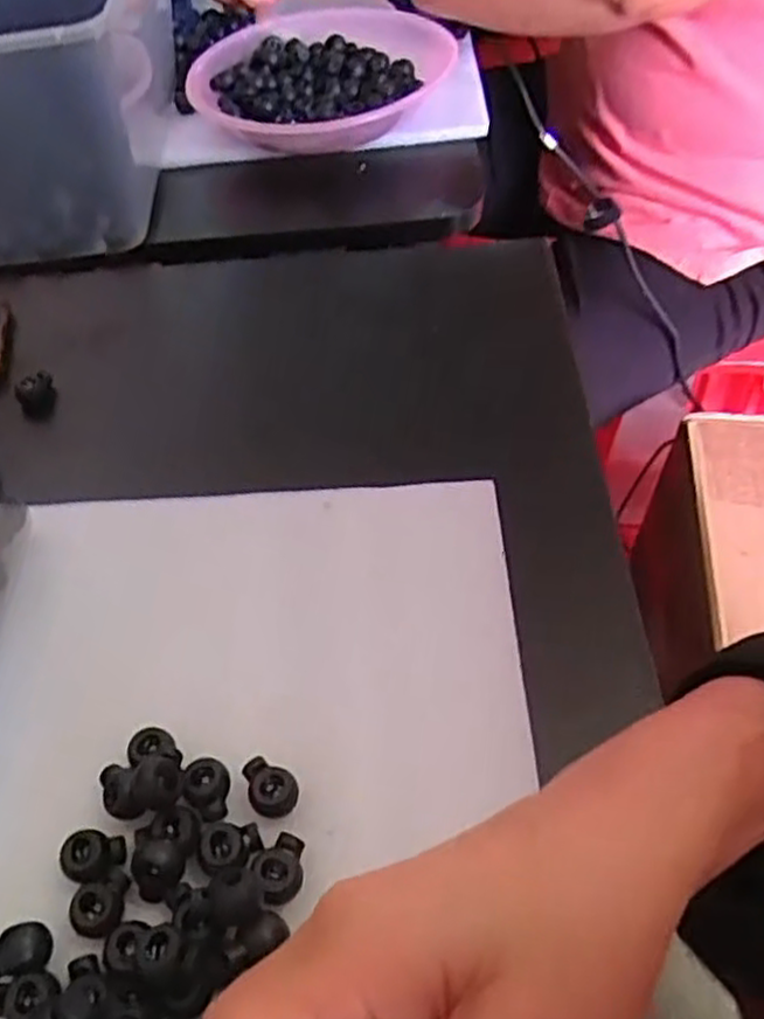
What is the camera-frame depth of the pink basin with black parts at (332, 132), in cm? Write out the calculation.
Edges: (185, 87), (456, 61)
Physical span across the line of sight ≈ 26.0 cm
Span in the image = sqrt((456 - 185)^2 + (87 - 61)^2) = 272 px
Focal length ≈ 810 px
Depth = focal length * physical span / span in the image = 810 * 26.0 / 272 = 77.4 cm
